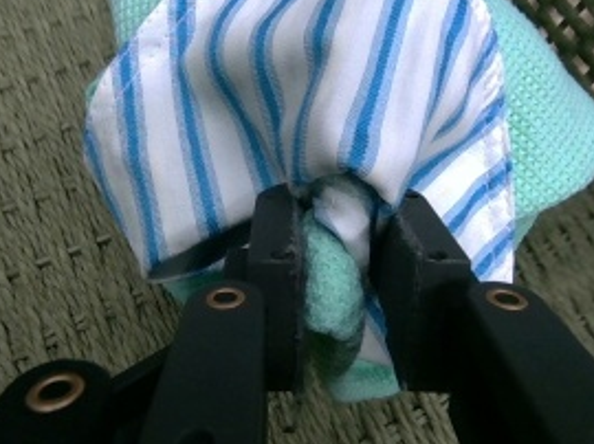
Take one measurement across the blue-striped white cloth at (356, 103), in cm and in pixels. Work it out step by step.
Actual size: about 9.0 cm
Edges: (91, 100), (505, 106)
Size in pixels = sqrt((505 - 91)^2 + (106 - 100)^2) = 414 px
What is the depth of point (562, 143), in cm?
11.9
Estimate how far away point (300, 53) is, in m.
0.091
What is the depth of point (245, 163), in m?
0.104
